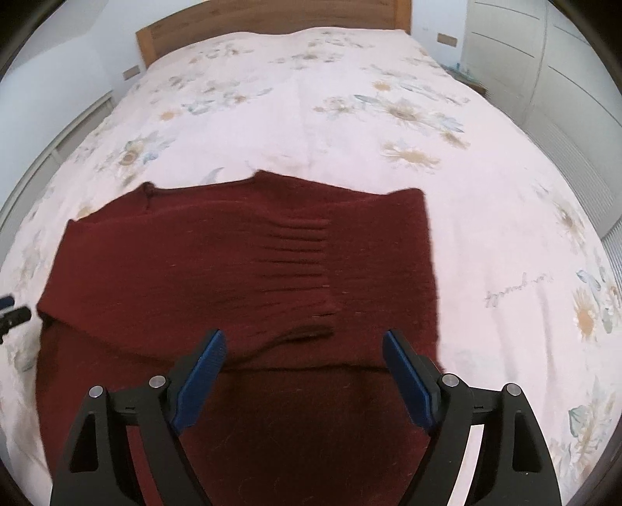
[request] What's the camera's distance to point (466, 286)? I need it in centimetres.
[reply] 19.0
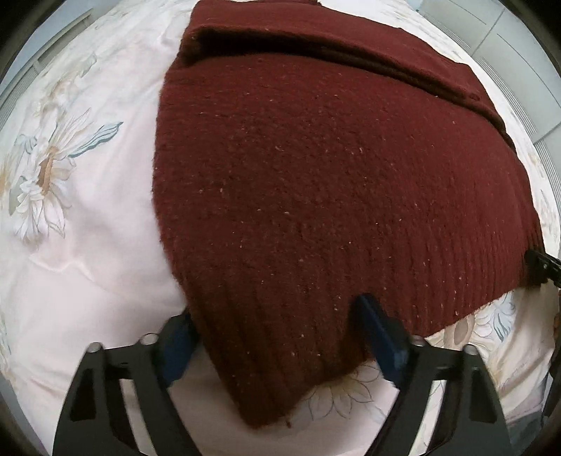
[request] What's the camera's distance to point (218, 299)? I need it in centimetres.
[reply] 10.4
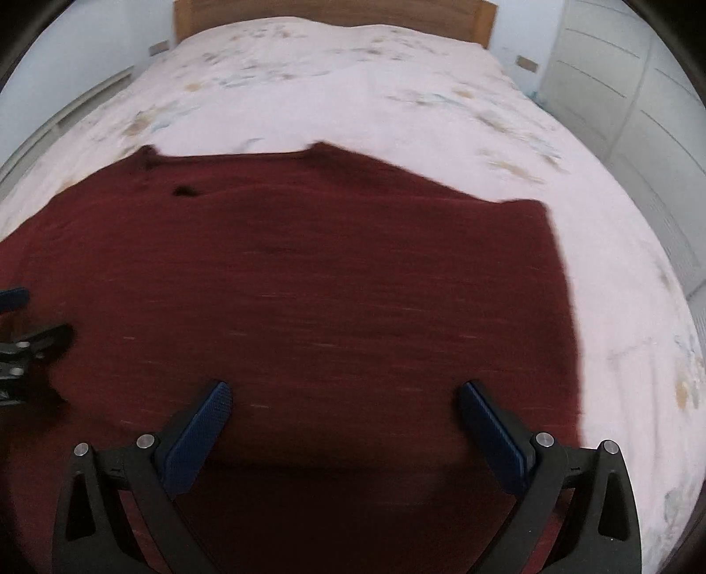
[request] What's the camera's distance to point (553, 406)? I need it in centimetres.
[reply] 9.5
